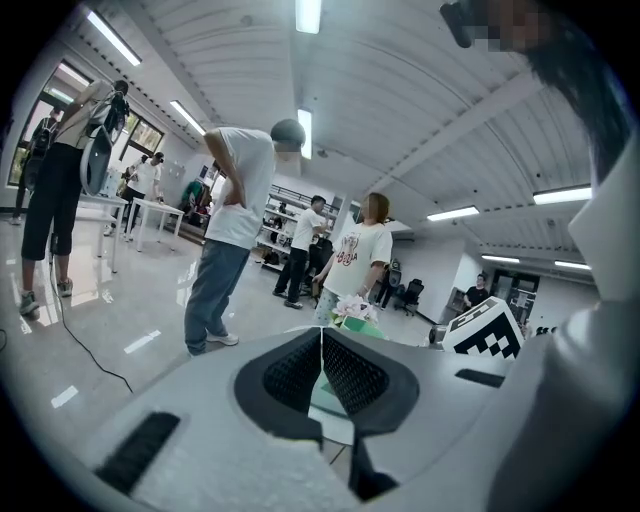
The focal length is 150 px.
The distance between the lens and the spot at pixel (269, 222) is 143.5 in.
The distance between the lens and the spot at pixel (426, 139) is 59.2 in.
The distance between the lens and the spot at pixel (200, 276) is 25.8 in.
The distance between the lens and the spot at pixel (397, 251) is 218.2 in.
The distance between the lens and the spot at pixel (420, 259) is 181.5 in.
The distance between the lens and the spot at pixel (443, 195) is 96.8 in.
